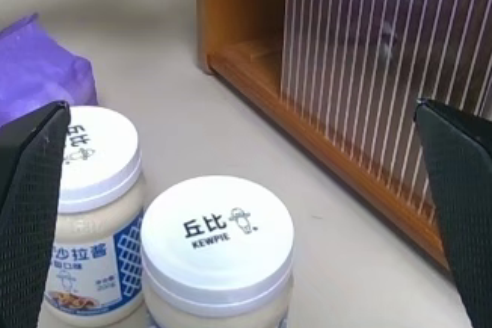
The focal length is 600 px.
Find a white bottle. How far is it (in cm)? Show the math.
Location: (218, 235)
Edge pixels: (144, 280), (292, 280)
Span in the image = 292 − 144 = 148 px
True span ≈ 5.2 cm
Distance = focal length × true span / span in the image = 600 × 5.2 / 148 = 21.1 cm
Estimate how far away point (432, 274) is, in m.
0.299
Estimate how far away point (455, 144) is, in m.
0.093
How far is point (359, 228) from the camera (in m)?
0.326
